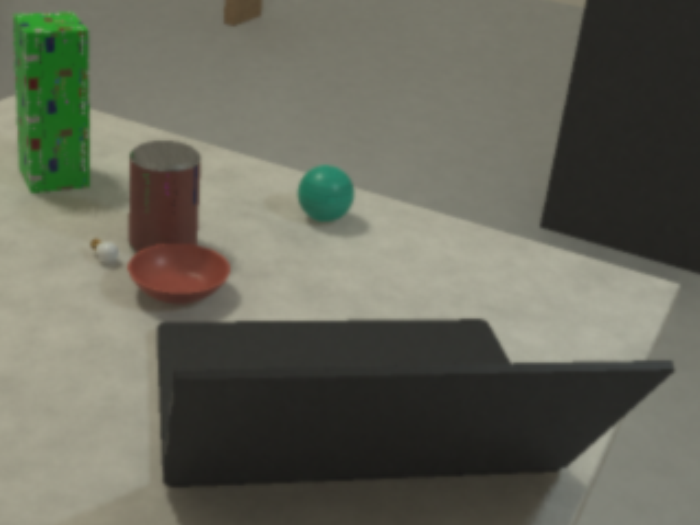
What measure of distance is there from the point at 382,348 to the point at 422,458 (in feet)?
0.638

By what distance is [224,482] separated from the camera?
2.681 feet

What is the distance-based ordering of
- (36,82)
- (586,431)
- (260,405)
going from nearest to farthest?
(260,405), (586,431), (36,82)

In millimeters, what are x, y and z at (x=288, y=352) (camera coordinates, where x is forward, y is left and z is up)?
(971, 56, -82)

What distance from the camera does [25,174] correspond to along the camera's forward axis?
4.087 feet

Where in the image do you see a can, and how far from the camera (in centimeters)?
(163,194), 108.1 centimeters

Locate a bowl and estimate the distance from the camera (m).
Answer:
[178,273], 1.090 m

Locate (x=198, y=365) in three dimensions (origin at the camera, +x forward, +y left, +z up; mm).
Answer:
(937, 134, -91)

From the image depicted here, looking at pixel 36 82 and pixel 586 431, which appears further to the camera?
pixel 36 82

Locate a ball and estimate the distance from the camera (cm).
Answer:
[325,194], 119.9 cm

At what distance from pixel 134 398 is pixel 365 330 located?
0.234m

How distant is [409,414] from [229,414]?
0.124 meters

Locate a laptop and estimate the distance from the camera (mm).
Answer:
(376, 403), 699 mm

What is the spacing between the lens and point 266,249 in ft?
3.829

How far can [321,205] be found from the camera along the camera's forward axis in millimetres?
1203

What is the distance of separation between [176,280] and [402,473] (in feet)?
1.166

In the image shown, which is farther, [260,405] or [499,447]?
[499,447]

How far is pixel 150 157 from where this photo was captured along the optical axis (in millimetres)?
1084

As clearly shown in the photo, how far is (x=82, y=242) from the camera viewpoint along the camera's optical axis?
1137 mm

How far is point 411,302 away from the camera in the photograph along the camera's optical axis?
43.24 inches

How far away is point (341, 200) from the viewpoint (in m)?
1.206
